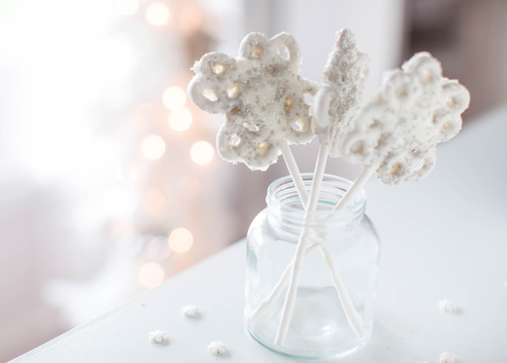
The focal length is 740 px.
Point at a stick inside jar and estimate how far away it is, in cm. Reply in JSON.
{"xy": [300, 258], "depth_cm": 42.6}
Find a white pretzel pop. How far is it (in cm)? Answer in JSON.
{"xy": [329, 133], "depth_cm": 40.9}
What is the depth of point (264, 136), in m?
0.42
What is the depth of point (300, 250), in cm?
42.5
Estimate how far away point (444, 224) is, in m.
0.59
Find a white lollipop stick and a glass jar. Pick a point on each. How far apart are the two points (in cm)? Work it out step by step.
White lollipop stick: at (300, 250), depth ≈ 42.5 cm
Glass jar: at (321, 275), depth ≈ 45.0 cm
Gap across the image ≈ 2.3 cm
Depth gap = 45.0 − 42.5 = 2.5 cm
Total distance = √(gap across the image² + depth gap²) = √(2.3² + 2.5²) = 3.4 cm
